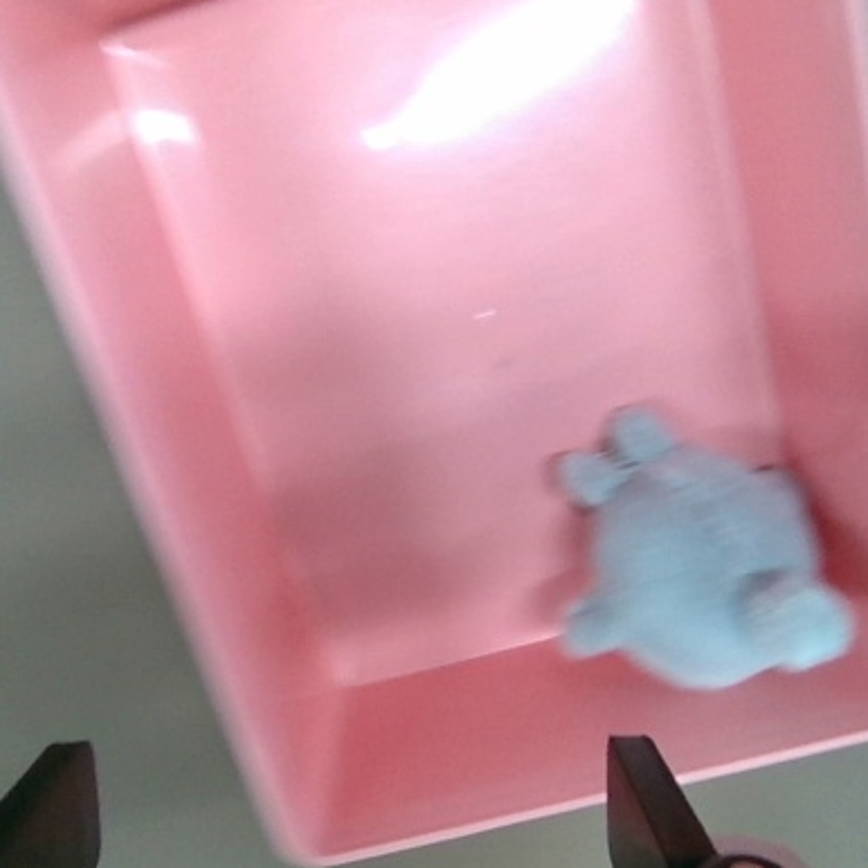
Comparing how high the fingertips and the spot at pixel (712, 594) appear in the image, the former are lower.
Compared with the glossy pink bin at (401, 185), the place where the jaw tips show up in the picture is lower.
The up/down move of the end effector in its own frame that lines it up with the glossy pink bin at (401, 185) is 137 millimeters up.
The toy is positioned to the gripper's right.
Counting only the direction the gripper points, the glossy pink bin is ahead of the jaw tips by 194 millimeters.
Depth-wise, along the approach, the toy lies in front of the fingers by 145 millimeters.
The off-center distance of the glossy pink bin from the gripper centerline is 9 millimeters to the right.
